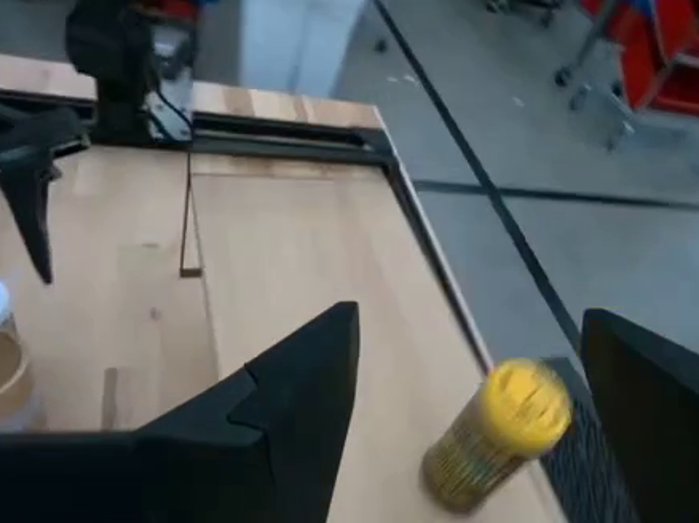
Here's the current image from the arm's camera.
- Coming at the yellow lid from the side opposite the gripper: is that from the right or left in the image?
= right
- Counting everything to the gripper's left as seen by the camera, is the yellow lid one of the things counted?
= no
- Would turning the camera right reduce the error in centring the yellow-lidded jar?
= yes
